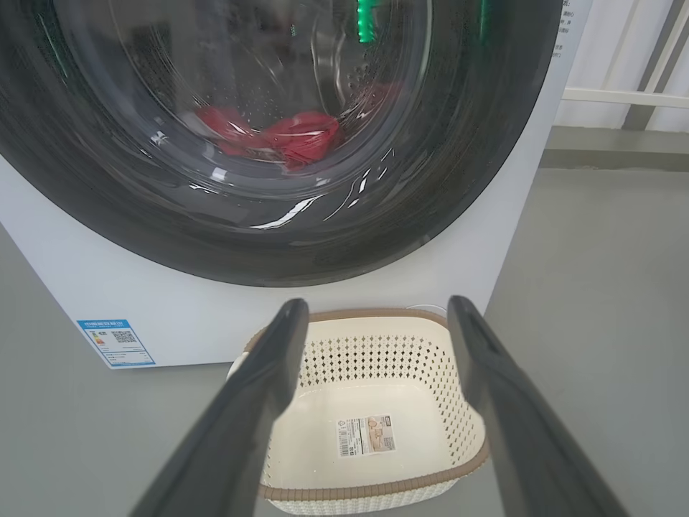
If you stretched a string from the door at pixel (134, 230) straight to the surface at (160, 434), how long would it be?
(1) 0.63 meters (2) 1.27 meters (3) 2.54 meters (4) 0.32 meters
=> 4
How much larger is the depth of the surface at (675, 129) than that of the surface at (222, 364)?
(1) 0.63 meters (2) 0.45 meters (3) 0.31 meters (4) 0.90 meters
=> 1
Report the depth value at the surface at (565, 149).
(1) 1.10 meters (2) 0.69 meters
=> 1
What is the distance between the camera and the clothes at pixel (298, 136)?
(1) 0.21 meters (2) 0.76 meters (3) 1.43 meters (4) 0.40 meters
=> 4
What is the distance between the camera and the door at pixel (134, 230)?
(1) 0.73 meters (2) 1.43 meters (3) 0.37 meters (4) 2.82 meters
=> 3
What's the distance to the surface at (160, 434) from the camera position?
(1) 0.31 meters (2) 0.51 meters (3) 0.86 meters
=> 2
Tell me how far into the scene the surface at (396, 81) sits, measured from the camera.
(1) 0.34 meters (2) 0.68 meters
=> 1
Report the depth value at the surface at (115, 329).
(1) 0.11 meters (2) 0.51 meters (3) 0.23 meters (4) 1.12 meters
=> 2
